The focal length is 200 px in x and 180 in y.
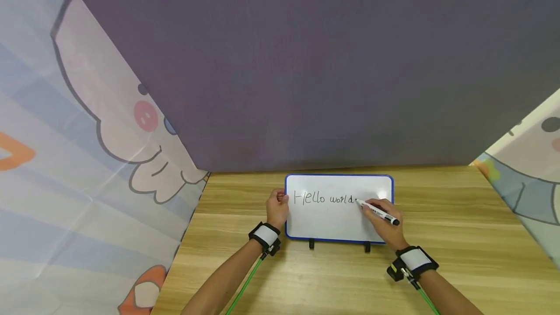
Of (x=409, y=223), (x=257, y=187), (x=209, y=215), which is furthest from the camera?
(x=257, y=187)

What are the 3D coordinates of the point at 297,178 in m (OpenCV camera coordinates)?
(0.045, 0.067, 0.577)

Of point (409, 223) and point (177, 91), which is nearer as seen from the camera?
point (177, 91)

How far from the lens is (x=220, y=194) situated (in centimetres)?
73.2

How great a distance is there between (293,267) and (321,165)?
36.8 centimetres

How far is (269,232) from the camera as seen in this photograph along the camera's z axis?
0.458m

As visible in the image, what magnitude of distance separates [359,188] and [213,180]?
541 mm

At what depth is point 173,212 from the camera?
0.596 metres

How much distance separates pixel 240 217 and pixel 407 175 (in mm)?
600

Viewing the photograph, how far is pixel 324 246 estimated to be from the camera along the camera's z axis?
22.34 inches

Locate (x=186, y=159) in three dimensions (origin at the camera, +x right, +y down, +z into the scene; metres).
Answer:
(-0.318, 0.006, 0.659)

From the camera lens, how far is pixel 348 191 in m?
0.559

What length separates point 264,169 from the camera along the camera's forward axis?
747 millimetres

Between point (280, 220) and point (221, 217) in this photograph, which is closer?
point (280, 220)

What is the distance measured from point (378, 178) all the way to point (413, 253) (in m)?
0.209

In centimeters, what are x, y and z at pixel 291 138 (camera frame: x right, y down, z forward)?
(2.8, -6.5, 60.9)

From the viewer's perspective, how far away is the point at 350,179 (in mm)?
557

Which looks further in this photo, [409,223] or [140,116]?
[409,223]

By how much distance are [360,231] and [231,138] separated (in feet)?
1.574

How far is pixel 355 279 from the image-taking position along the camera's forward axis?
513 millimetres

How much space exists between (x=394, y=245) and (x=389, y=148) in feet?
1.111

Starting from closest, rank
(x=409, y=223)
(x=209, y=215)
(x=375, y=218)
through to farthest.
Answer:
1. (x=375, y=218)
2. (x=409, y=223)
3. (x=209, y=215)

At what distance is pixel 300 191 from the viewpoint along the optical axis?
1.899 ft
